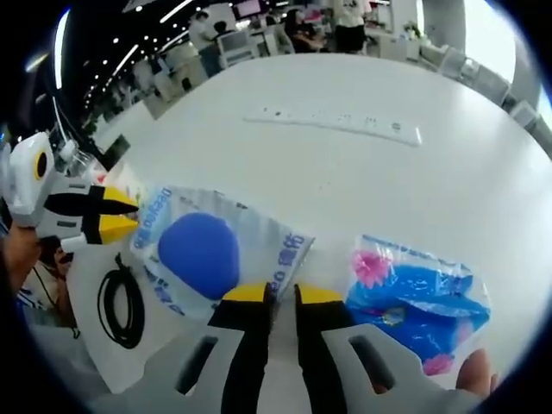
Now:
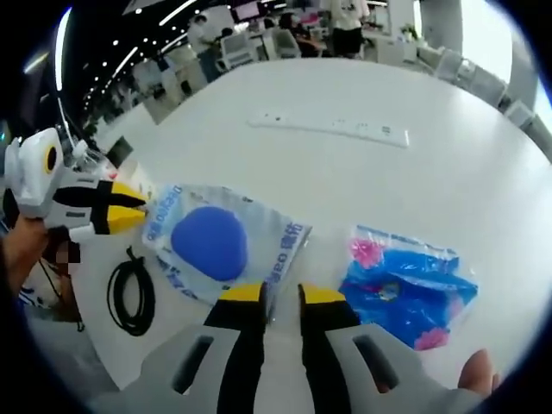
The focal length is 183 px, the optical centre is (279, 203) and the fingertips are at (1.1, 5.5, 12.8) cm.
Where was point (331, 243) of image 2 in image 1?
[333, 257]
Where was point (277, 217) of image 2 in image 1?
[275, 227]
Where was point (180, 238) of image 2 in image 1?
[168, 247]
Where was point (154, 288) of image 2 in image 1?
[143, 300]
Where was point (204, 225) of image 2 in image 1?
[194, 233]
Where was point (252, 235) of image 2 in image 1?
[246, 246]
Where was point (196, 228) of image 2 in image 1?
[185, 236]
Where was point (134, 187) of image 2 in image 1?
[122, 189]
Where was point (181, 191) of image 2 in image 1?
[170, 195]
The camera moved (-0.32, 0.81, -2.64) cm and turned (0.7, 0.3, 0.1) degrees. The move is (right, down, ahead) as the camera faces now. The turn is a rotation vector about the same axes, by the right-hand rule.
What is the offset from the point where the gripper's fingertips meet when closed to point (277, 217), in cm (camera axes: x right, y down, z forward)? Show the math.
Match in image 1: (275, 227)
Lens distortion: small
With the camera's turn undone = (275, 227) rotated by (-0.7, -0.3, -0.1) degrees = (274, 229)
Shift in y = 229 - 217 = 12 px
Pixels from centre = 229 - 203 = 26 px
Depth = (focal length * move down - pixels from centre * move ahead) / shift = (183 * 0.81 - 26 * (-2.64)) / 12 = (148.23 - (-68.64)) / 12 = 216.87 / 12 = 18.1 cm
Right of the camera = (x - centre x) * depth / focal length = (277 - 279) * 18.1 / 183 = -0.2 cm
Down from the camera = (y - centre y) * depth / focal length = (217 - 203) * 18.1 / 183 = 1.4 cm
From the fingertips = (right, down, depth) - fingertips = (-0.2, 1.4, 18.1) - (1.1, 5.5, 12.8) = (-1.3, -4.1, 5.3) cm
Is that point where the fingertips would close? no
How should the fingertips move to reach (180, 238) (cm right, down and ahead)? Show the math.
Match in image 1: (168, 247)
Lens distortion: too large to triangulate
Depth by eye ≈ 19.8 cm
Right of the camera ≈ -12.1 cm
Down from the camera ≈ 4.3 cm
From the fingertips = (right, down, depth) - fingertips = (-12.1, 4.3, 19.8) - (1.1, 5.5, 12.8) = (-13.2, -1.2, 7.0) cm
Is that point where the fingertips would close? no
